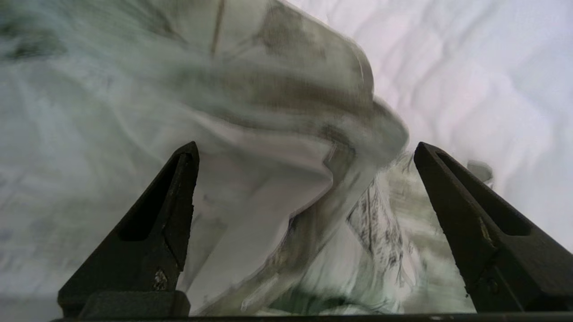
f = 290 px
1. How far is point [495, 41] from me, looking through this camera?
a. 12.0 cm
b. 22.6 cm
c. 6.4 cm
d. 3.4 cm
b. 22.6 cm
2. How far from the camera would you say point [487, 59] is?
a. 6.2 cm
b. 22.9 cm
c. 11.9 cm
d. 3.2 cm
b. 22.9 cm
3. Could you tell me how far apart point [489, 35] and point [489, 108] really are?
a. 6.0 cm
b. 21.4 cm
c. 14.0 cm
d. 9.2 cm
a. 6.0 cm
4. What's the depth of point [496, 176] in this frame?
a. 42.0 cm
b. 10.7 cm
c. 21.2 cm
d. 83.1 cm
c. 21.2 cm
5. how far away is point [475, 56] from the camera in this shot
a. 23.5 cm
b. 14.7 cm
a. 23.5 cm
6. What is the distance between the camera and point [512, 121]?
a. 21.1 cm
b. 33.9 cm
a. 21.1 cm
